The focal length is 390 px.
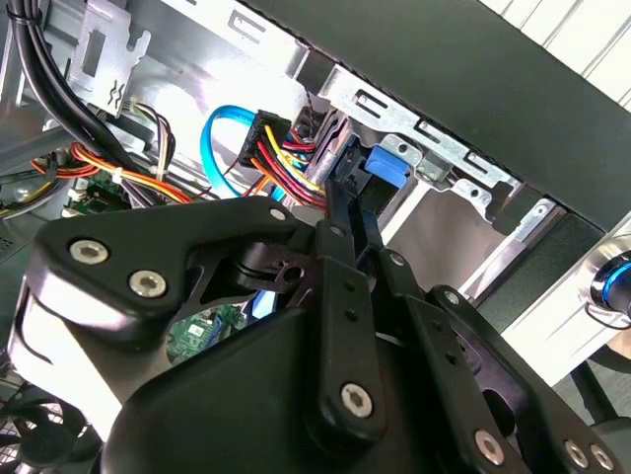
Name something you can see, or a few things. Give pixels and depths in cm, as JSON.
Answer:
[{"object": "disk", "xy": [386, 163], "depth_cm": 15.0}]

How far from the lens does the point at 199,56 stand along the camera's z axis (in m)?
0.281

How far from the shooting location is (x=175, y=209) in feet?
0.300

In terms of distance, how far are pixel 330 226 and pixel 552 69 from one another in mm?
86

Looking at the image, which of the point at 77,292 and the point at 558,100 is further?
the point at 558,100

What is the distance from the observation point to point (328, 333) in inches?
2.96

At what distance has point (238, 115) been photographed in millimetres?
190

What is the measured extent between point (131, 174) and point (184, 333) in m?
0.214

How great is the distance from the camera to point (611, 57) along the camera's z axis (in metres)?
0.281

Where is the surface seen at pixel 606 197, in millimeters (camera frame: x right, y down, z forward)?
(106, -14, 140)

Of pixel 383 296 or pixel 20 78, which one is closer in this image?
pixel 383 296

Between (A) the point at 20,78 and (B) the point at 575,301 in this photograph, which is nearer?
(A) the point at 20,78

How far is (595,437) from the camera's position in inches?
3.26

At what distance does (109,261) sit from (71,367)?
20mm

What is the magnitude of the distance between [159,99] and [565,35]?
0.985 feet

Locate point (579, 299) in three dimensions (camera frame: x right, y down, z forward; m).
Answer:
(0.254, 0.062, 0.371)

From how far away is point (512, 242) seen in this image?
157mm

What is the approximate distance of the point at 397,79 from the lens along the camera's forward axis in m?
0.124
